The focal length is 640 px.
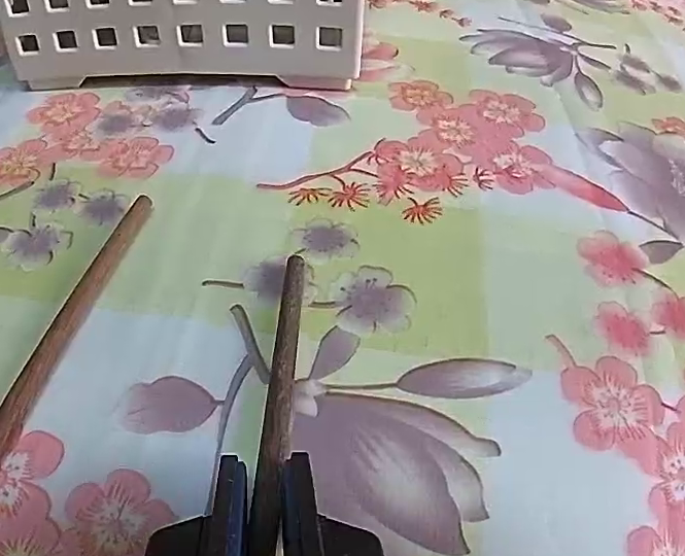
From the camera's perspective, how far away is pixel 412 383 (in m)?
0.149

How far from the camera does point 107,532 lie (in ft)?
0.389

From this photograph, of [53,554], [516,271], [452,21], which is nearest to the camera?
[53,554]

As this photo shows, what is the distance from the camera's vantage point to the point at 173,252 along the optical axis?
174 mm

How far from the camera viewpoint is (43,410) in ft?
0.450

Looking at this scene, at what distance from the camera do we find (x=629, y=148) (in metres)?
0.226

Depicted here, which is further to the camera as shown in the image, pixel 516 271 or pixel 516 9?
pixel 516 9

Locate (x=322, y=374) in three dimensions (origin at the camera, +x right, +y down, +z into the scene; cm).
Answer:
(-0.5, 2.3, 15.0)

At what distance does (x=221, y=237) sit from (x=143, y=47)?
95 mm

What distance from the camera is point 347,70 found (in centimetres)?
22.7

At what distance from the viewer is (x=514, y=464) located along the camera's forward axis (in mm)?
136

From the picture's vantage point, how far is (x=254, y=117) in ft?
0.724

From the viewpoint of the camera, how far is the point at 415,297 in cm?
16.7

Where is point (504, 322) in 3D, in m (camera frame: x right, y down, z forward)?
(0.043, 0.011, 0.164)

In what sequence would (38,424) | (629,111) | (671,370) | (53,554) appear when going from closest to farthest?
(53,554) → (38,424) → (671,370) → (629,111)

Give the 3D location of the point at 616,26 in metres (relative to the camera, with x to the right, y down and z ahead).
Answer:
(0.154, -0.139, 0.309)

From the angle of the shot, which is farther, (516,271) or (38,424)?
(516,271)

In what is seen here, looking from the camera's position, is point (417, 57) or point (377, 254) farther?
point (417, 57)

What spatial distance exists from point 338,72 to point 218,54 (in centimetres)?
4.4

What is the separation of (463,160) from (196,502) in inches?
5.54

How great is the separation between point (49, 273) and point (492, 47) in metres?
0.211

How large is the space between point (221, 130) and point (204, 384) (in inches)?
4.09
